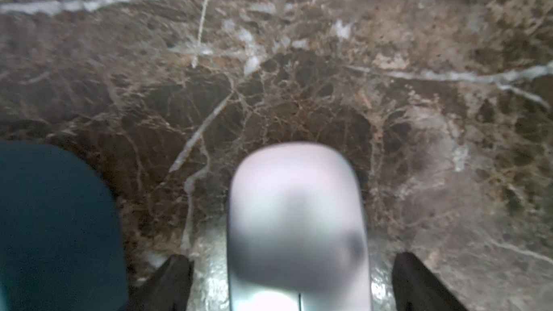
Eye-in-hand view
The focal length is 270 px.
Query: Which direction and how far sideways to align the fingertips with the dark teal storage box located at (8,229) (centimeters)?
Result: Approximately 7.4 cm to the left.
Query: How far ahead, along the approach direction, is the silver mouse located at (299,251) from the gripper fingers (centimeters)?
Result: That'd be 0.9 cm.
